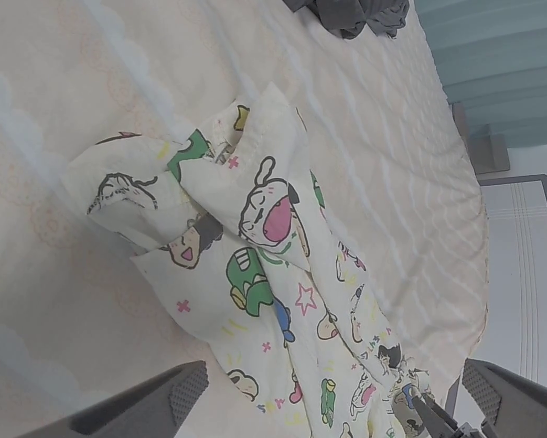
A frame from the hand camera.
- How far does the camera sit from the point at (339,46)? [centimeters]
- 32.8 centimetres
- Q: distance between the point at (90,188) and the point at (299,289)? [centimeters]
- 15.3 centimetres
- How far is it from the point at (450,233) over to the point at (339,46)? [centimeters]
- 57.9 centimetres
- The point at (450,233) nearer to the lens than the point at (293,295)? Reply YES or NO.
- NO
